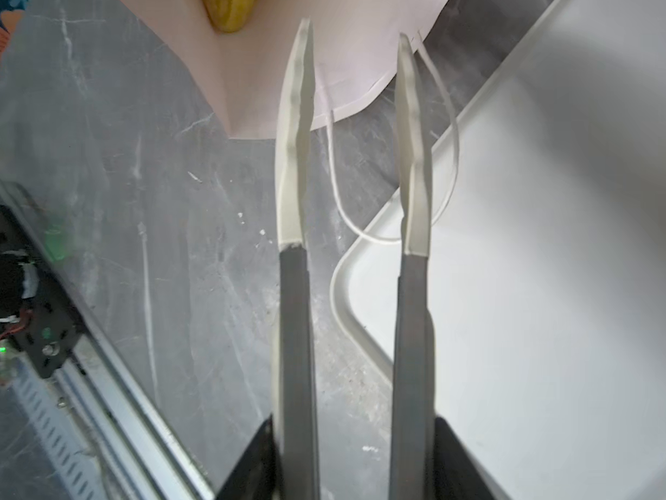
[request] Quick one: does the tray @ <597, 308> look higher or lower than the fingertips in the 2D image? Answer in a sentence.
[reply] In the 2D image, the tray @ <597, 308> appears higher than the fingertips.
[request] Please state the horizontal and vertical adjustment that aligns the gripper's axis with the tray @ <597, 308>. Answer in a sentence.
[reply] Move the gripper 0.150 m to the right and 0.053 m down.
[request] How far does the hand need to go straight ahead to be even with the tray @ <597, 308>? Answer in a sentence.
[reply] The fingertips would draw even with the tray @ <597, 308> after a forward move of 0.114 m.
